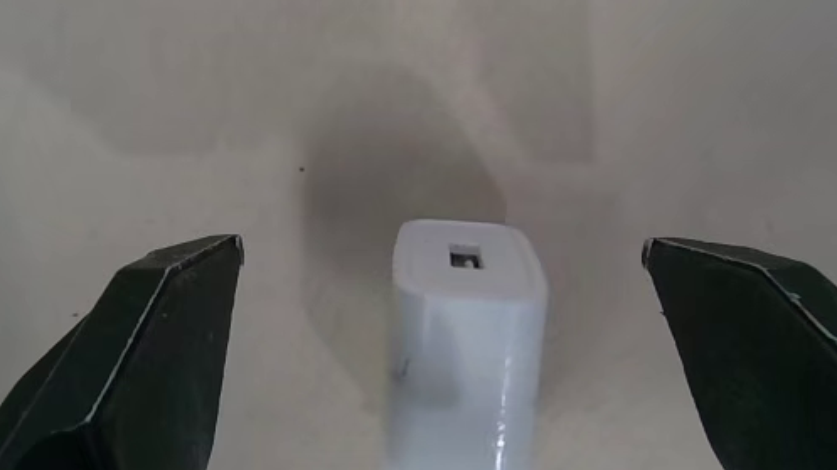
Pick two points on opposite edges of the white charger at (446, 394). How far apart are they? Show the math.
Real size ≈ 2.1 cm
Edges: (389, 392), (535, 399)
Size in pixels = √((535 − 389)² + (399 − 392)²) = 146 px
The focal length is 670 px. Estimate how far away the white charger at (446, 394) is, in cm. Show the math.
Distance from the camera = focal length × real size ÷ size in pixels = 670 × 2.1 ÷ 146 = 9.6 cm
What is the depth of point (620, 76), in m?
0.117
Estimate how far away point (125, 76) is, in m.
0.123
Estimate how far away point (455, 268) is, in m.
0.098
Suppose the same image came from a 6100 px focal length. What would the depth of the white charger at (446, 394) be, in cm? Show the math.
Distance from the camera = focal length × real size ÷ size in pixels = 6100 × 2.1 ÷ 146 = 87.7 cm
